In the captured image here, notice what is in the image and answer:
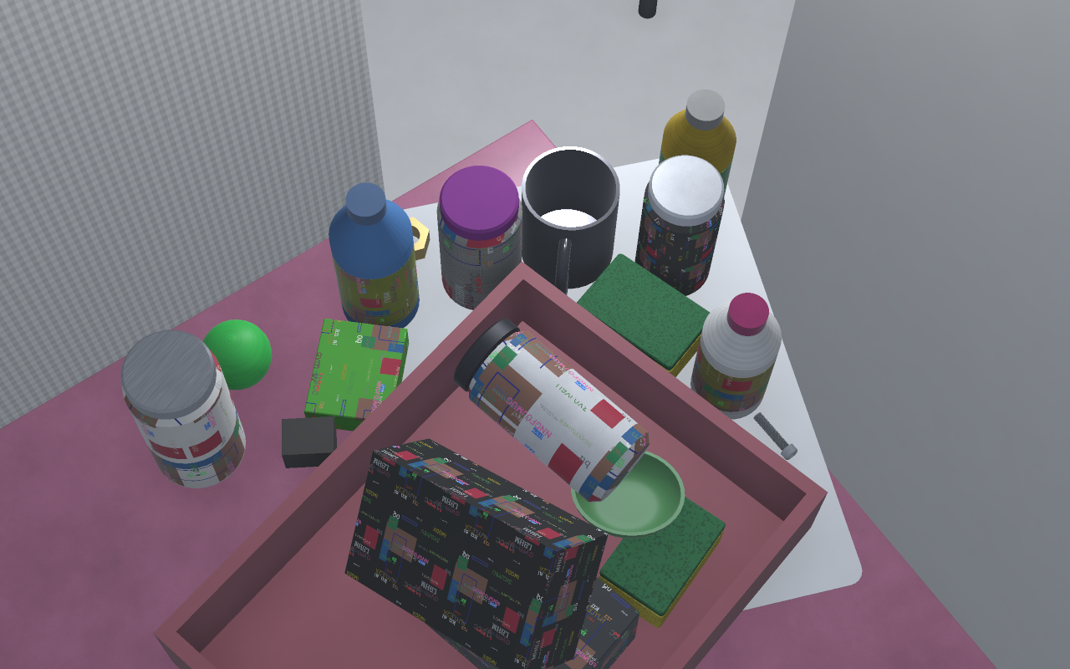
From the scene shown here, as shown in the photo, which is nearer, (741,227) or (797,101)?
(741,227)

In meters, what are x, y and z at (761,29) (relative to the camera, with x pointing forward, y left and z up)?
(2.519, -0.354, 0.475)

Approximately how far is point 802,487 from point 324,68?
826 mm

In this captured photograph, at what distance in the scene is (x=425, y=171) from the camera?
2.392 meters

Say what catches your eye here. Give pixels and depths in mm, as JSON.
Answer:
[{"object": "bowl", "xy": [638, 501], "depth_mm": 1227}, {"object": "bottle", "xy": [736, 355], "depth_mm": 1219}]

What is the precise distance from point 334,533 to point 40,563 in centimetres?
22.7

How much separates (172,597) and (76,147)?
58.0 centimetres

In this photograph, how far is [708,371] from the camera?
1253 millimetres

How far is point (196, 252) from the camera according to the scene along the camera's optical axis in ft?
6.247

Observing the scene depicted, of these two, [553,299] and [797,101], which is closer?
[553,299]

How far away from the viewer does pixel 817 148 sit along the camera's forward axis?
1.721 m

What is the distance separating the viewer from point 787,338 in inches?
80.61

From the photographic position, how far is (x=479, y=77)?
247.0 centimetres

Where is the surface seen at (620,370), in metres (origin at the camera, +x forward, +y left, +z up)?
(1.273, -0.068, -0.028)

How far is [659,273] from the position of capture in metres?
1.319

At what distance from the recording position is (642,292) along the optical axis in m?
1.314

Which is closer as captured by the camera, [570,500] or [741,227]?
[570,500]

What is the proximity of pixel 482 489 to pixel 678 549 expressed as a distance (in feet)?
0.625
